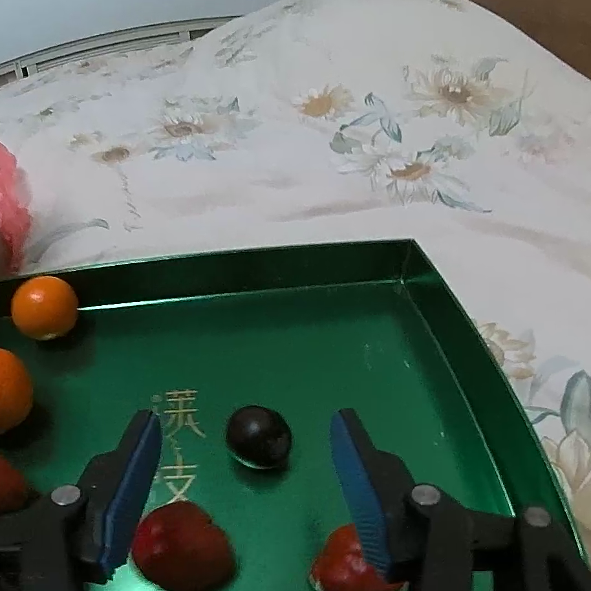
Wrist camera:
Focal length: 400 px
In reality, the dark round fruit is 0.028 metres wide.
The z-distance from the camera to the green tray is 0.183 metres.
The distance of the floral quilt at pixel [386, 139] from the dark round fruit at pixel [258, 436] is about 0.383 metres.
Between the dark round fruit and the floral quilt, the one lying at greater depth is the floral quilt.
